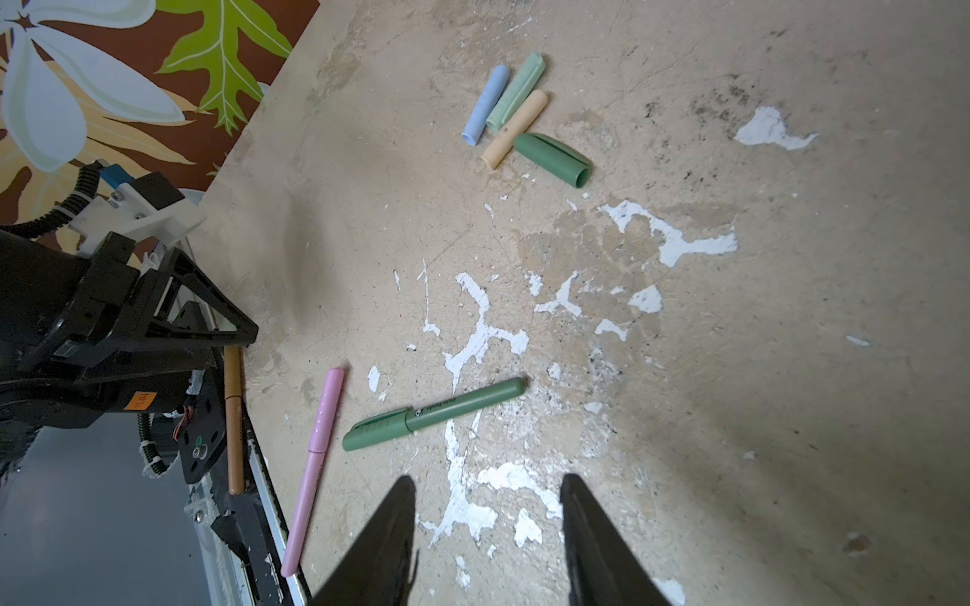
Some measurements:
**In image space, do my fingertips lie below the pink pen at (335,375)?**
Yes

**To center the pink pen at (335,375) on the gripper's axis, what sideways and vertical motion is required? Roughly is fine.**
Left by 11cm / down by 8cm

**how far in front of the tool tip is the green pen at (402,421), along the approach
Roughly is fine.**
10cm

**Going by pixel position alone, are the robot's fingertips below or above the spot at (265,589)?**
Above

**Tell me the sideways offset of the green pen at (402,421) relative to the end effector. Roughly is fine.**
Left by 5cm

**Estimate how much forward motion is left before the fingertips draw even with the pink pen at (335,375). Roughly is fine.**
15cm

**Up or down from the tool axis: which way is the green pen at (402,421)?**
Down

